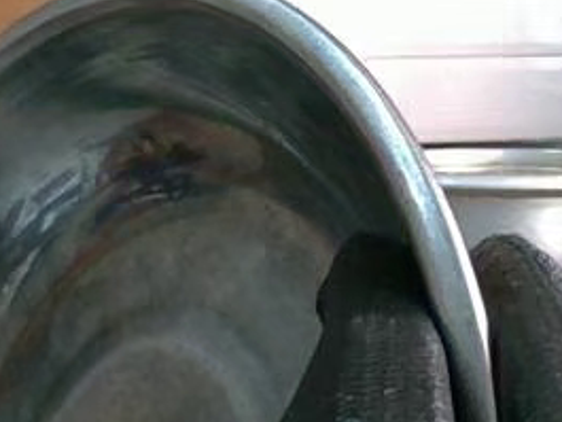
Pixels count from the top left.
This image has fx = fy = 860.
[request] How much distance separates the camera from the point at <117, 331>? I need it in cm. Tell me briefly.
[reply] Around 17.1 centimetres.
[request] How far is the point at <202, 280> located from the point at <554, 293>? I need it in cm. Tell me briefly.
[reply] It's about 9.2 centimetres.
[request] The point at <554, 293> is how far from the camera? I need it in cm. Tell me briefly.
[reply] It's about 7.6 centimetres away.
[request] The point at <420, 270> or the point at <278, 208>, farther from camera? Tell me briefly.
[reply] I'd go with the point at <278, 208>.
